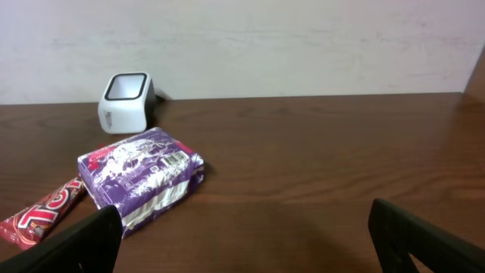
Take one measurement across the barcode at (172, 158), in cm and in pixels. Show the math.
Real size ≈ 2.9 cm
Endpoints: (164, 162), (186, 154)
Apparent size = sqrt((186 - 164)^2 + (162 - 154)^2) = 23 px
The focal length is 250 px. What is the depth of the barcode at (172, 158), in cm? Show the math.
Distance from the camera = focal length * real size / apparent size = 250 * 2.9 / 23 = 31.5 cm
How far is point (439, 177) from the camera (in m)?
0.346
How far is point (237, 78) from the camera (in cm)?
58.7
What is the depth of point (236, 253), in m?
0.258
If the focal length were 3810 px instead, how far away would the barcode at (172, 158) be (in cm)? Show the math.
Distance from the camera = focal length * real size / apparent size = 3810 * 2.9 / 23 = 480.4 cm
